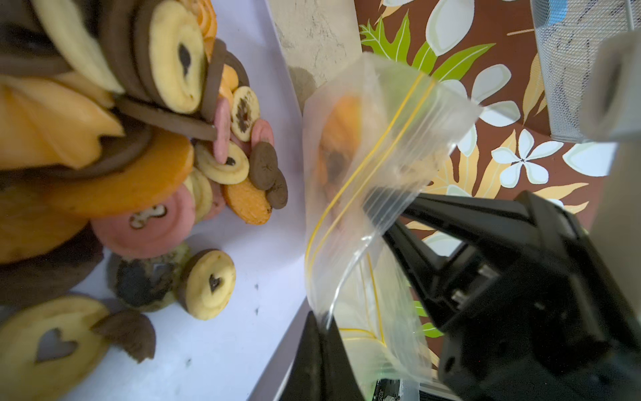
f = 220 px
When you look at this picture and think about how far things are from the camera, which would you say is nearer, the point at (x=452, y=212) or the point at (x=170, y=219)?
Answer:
The point at (x=170, y=219)
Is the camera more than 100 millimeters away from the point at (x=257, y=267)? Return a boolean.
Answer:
True
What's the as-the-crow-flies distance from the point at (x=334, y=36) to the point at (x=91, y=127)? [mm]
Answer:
335 millimeters
